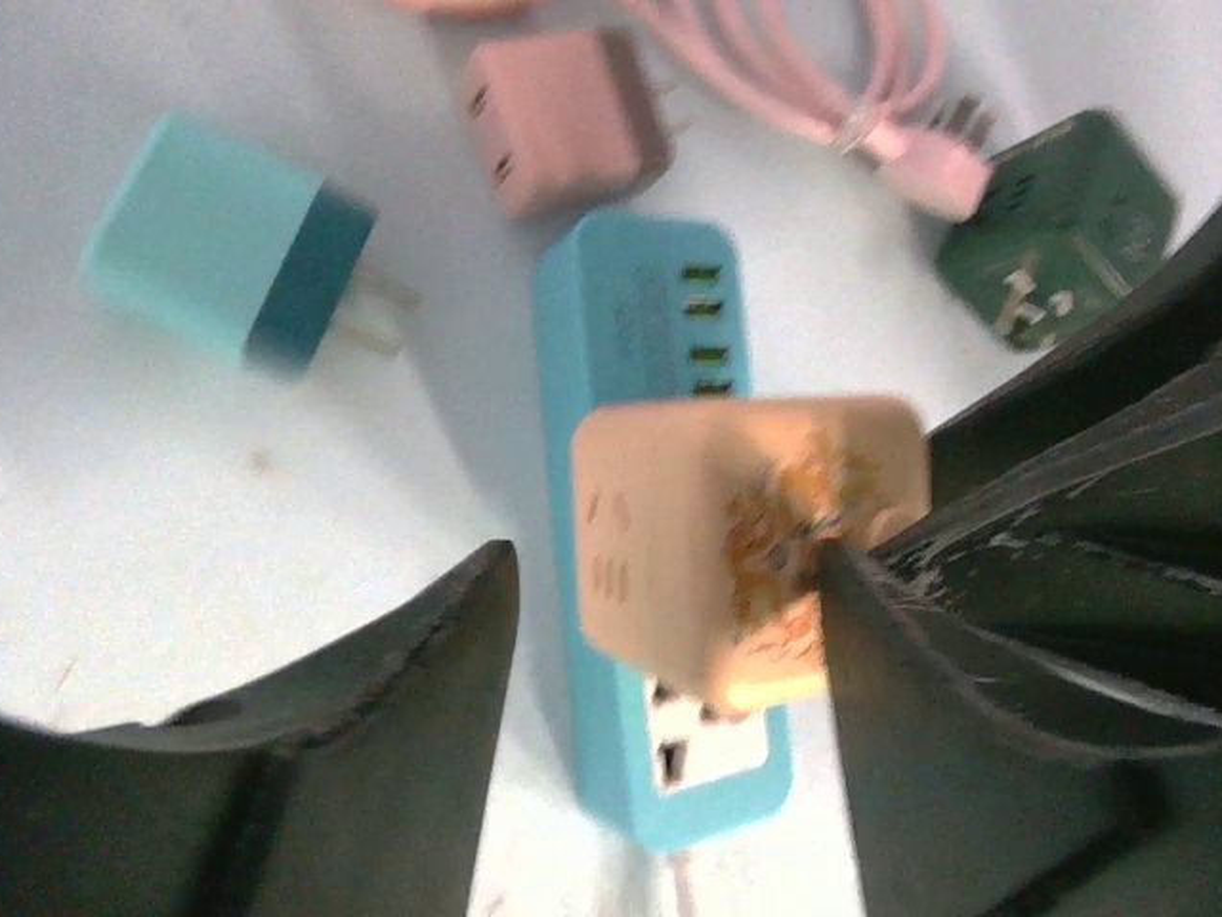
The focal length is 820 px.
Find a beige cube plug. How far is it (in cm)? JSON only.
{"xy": [722, 482], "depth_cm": 14.8}
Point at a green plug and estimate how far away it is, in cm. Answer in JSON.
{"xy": [1058, 243], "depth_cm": 26.4}
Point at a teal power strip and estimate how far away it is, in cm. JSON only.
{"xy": [636, 285], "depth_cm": 20.9}
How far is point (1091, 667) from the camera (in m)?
0.151
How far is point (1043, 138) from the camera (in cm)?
28.8
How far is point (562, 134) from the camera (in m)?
0.207
